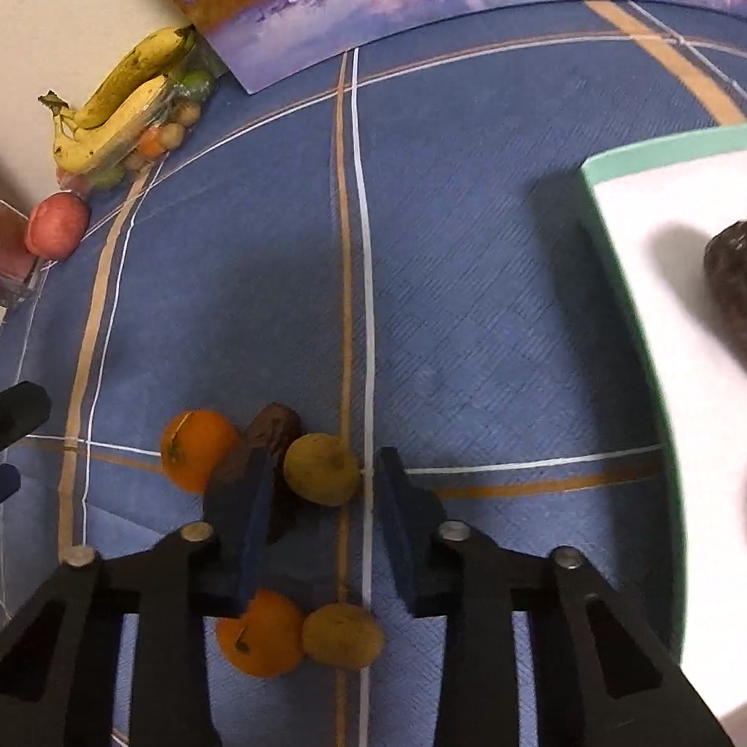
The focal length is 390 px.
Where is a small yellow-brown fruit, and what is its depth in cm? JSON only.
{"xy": [320, 468], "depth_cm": 12.5}
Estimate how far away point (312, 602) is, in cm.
12.7
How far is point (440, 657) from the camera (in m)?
0.098
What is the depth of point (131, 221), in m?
0.293
